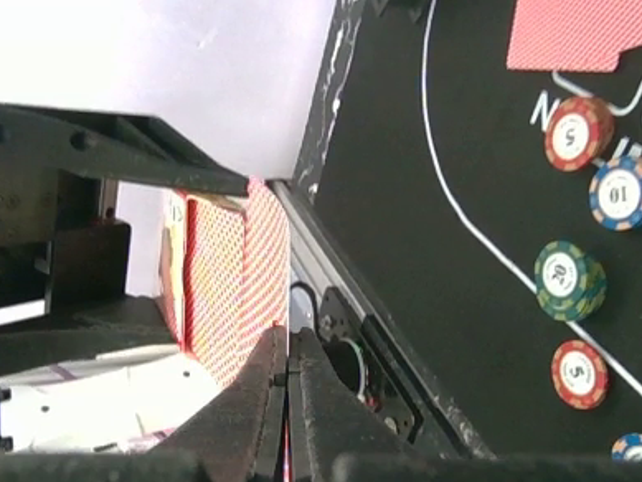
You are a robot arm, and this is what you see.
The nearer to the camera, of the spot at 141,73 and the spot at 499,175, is the spot at 499,175.
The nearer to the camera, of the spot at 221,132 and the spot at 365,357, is the spot at 365,357.
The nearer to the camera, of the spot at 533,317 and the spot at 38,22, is the spot at 533,317.
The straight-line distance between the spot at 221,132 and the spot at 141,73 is 123mm.
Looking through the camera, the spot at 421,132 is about 558mm away.
